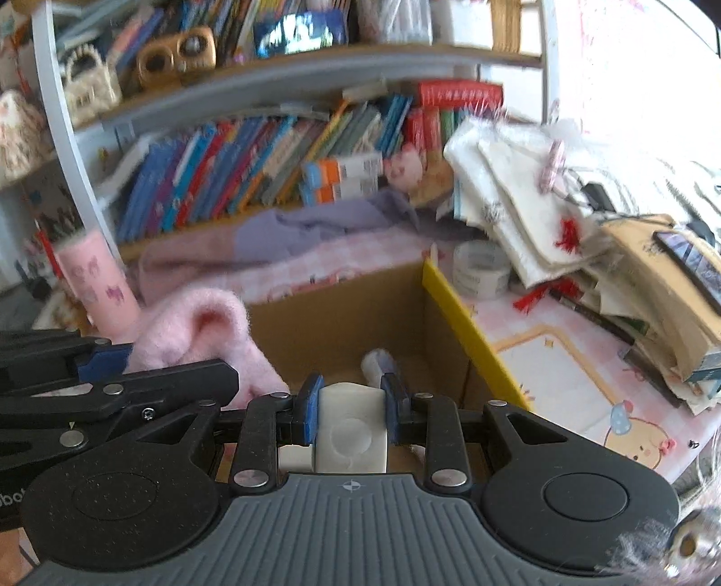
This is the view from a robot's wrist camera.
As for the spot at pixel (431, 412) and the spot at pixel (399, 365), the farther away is the spot at pixel (399, 365).
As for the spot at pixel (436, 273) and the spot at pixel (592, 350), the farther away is the spot at pixel (592, 350).
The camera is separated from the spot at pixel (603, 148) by 0.824 m.
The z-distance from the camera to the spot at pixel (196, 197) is 0.602 m.
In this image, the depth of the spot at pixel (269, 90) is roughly 0.629 m.
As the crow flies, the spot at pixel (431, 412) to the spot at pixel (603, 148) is 1.259 m.
